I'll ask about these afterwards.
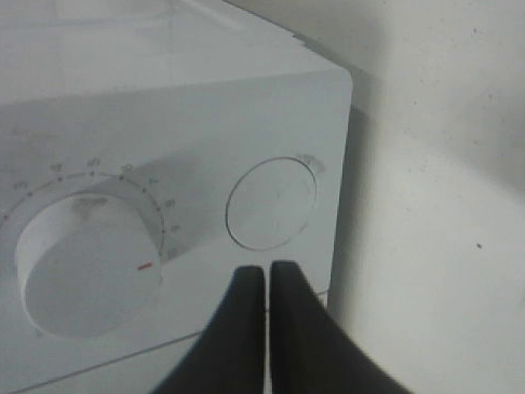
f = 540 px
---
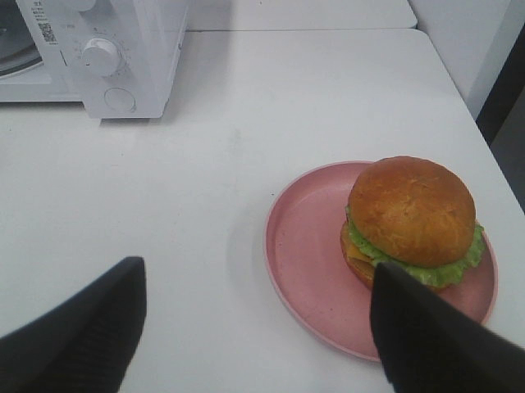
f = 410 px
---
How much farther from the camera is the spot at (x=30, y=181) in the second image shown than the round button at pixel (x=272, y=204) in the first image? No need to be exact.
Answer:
30 centimetres
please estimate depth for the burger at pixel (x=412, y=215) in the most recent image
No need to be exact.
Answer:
32 centimetres
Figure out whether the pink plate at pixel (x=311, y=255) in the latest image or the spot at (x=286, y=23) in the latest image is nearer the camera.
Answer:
The pink plate at pixel (x=311, y=255) in the latest image
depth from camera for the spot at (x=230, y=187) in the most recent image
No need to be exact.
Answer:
46 centimetres
